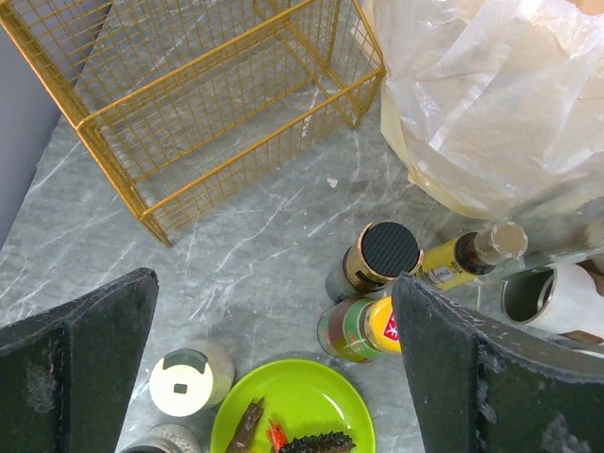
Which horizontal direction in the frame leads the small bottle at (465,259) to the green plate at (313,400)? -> left
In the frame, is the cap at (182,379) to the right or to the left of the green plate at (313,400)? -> left
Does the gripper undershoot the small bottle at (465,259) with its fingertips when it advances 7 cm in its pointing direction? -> Yep
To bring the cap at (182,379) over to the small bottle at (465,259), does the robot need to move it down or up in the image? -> up
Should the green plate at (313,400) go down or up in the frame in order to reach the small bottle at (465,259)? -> up
